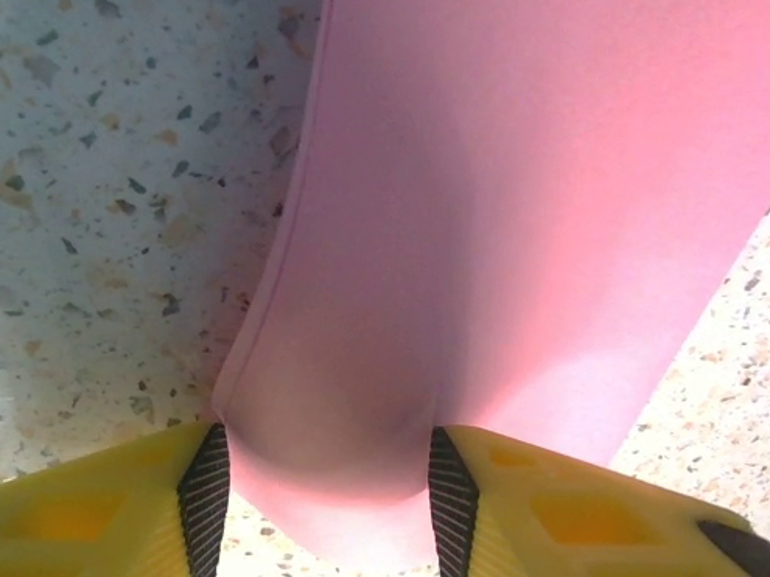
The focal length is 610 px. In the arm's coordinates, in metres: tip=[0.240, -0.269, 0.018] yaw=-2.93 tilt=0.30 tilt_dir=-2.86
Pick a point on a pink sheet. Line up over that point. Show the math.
Pink sheet: pixel (563, 92)
Where the gripper would land: (312, 413)
Gap right in the picture ≈ 0.039 m
Gap up in the picture ≈ 0.051 m
Picture right, in the arm's axes = (cos(yaw), sin(yaw)) = (cos(-2.93), sin(-2.93)) = (-0.978, -0.210)
Picture up, in the arm's axes = (-sin(yaw), cos(yaw)) = (0.210, -0.978)
Move = gap right * picture right + gap up * picture up = 0.039 * (-0.978, -0.210) + 0.051 * (0.210, -0.978) = (-0.027, -0.058) m
Goal = tip + move = (0.240, -0.269) + (-0.027, -0.058) = (0.213, -0.327) m
Distance to move = sqrt((-0.027)^2 + (-0.058)^2) = 0.064 m
Lined up before the move (within 0.02 m)? 0.064 >= 0.02, so no
